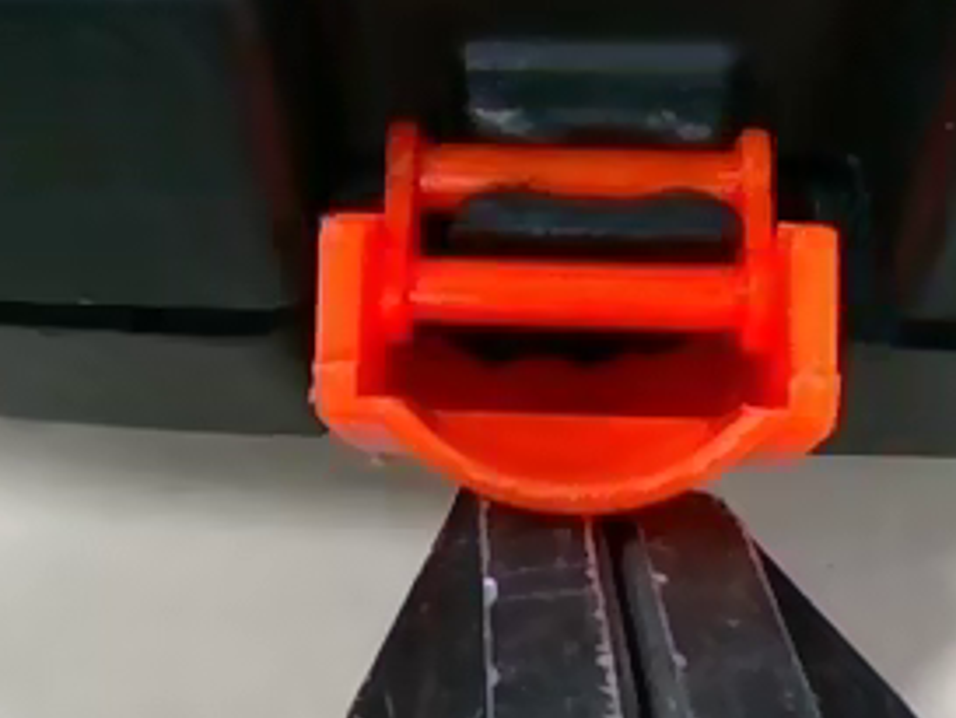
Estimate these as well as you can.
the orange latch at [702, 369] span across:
2.7 cm
